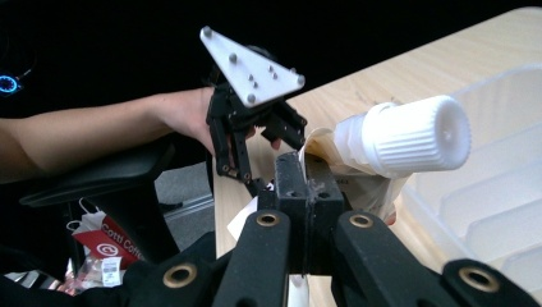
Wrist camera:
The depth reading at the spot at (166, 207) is fifty-three inches.
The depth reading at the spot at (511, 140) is ten inches.
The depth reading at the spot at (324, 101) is eighteen inches.
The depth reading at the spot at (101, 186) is fourteen inches.
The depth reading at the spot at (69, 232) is forty-four inches.
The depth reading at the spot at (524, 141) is ten inches.
